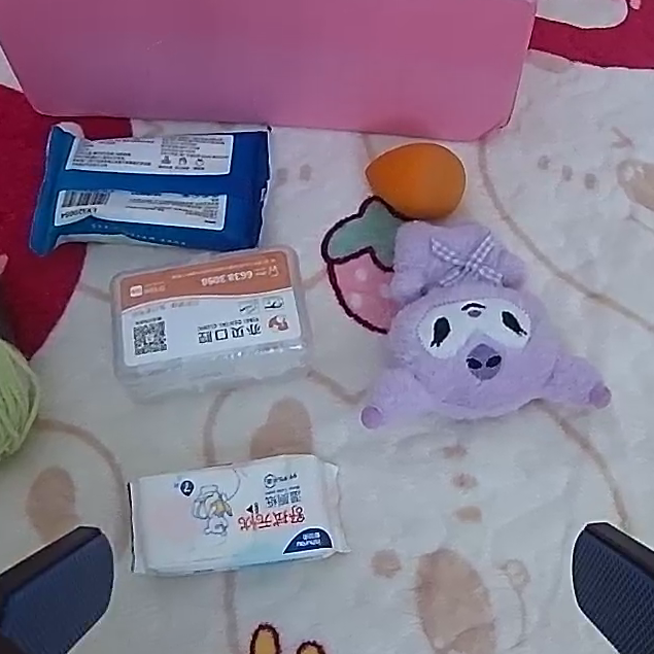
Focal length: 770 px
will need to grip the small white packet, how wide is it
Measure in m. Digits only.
0.044
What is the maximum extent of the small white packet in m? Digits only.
0.086
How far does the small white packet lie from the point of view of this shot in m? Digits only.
0.310
